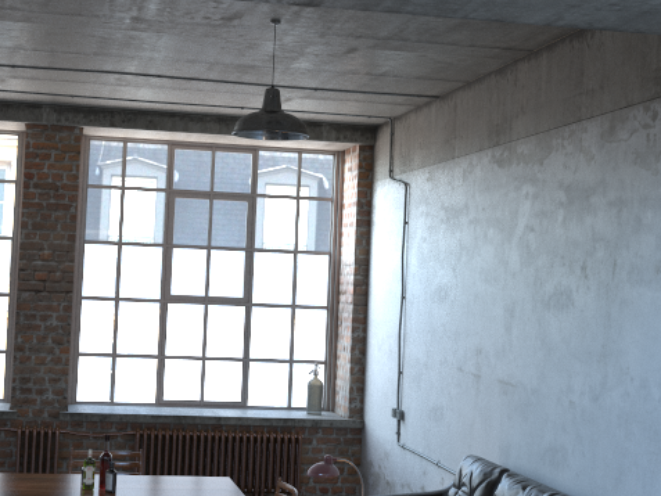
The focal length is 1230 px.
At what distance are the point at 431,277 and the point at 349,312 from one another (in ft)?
7.86

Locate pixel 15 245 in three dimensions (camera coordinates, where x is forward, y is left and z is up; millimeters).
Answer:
(12857, 3329, 21)

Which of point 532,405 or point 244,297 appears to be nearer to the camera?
point 532,405

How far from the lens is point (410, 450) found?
1107 cm

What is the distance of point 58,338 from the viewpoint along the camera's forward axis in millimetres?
12245

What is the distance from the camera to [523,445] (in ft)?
28.0

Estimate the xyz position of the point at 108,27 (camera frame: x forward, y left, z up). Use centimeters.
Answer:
(831, 152, 151)

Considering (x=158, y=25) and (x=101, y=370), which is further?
(x=101, y=370)

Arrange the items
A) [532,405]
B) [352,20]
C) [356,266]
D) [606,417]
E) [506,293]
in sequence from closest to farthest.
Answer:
[606,417], [352,20], [532,405], [506,293], [356,266]

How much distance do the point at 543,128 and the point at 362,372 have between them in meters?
5.09

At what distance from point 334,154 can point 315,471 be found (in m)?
5.32

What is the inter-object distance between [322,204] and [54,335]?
3.32 meters

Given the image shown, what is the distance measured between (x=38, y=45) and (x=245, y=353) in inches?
208

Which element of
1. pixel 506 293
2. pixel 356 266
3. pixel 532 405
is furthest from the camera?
pixel 356 266

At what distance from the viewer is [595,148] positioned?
7.60 metres

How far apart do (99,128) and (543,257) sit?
18.6ft

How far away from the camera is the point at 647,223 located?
6889 mm

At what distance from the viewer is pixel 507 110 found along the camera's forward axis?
29.9ft

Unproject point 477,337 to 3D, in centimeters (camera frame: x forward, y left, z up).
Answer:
(954, -112, -68)

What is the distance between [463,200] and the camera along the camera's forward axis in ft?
32.8

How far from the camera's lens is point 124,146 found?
13.2 meters

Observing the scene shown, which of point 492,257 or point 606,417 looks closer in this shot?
point 606,417

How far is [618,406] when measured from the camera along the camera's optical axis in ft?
23.5
